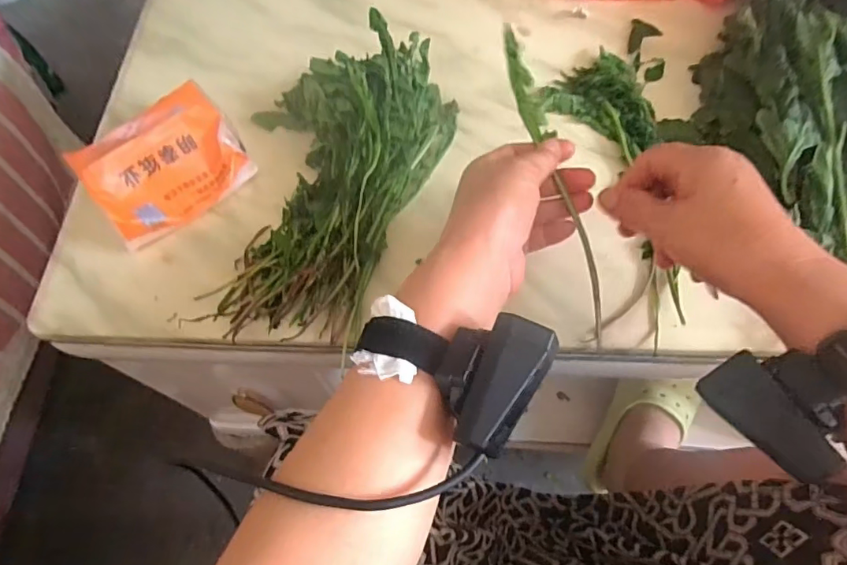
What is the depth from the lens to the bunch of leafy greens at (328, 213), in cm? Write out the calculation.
Opposite edges: (386, 21), (226, 335)
Real size across the line of sight: about 29.4 cm
Apparent size = sqrt((386 - 226)^2 + (335 - 21)^2) = 352 px
Focal length: about 520 px
Distance from the camera = focal length * real size / apparent size = 520 * 29.4 / 352 = 43.4 cm
